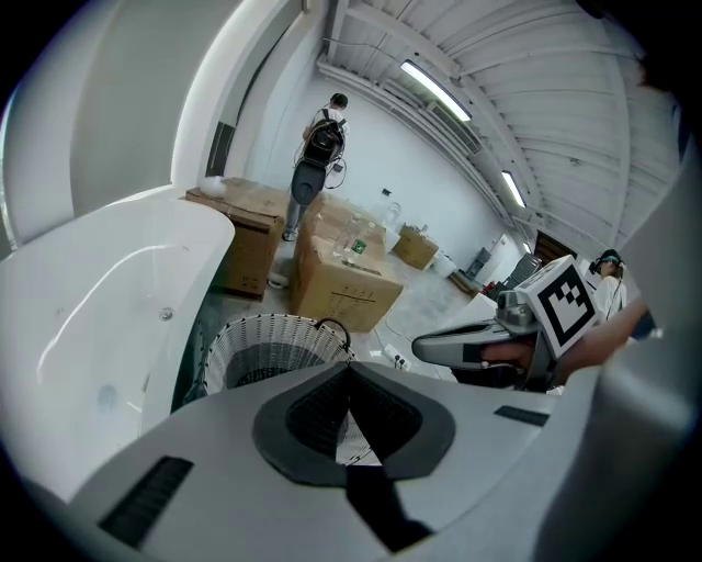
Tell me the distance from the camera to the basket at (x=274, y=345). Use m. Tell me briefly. The basket at (x=274, y=345) sits 0.51m from the camera.
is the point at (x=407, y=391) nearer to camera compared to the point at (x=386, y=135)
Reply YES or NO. YES
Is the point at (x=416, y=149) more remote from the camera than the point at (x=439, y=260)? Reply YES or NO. NO
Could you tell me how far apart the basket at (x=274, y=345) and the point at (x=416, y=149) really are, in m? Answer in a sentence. The real-world distance between the basket at (x=274, y=345) and the point at (x=416, y=149) is approximately 4.03m.
